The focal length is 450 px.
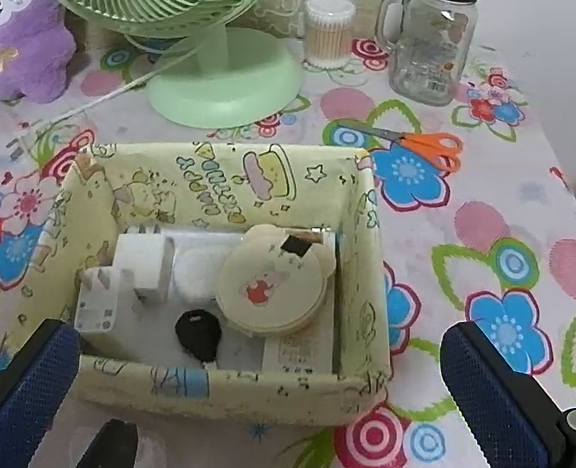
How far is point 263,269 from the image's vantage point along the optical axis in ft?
0.965

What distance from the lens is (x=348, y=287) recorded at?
266 millimetres

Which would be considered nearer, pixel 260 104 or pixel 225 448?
pixel 225 448

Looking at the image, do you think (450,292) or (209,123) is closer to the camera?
(450,292)

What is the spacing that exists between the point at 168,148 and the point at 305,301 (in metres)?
0.132

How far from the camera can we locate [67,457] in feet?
0.828

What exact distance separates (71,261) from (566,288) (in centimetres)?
38.4

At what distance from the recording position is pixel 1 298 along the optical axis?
12.49 inches

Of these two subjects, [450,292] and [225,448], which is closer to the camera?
[225,448]

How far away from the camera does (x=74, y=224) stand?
0.870 feet

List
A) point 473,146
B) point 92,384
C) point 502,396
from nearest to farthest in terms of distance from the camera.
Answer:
point 502,396 < point 92,384 < point 473,146

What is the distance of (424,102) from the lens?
0.450 meters

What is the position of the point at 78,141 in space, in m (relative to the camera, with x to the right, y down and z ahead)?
(-0.220, -0.095, 0.423)

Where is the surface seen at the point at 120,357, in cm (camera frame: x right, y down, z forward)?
(-10.8, 8.2, 26.8)

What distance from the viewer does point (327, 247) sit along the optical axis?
0.993 feet

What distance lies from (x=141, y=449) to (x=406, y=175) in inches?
12.29

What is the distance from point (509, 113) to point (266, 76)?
278 mm

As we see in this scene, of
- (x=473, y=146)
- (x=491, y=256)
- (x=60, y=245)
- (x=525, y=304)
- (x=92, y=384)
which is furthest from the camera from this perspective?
(x=473, y=146)

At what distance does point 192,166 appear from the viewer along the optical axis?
28.7 centimetres

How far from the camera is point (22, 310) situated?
210mm

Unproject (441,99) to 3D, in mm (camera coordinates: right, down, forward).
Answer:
(164, -140, 437)

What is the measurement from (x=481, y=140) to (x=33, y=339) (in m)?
0.439

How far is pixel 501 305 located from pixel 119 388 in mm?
278
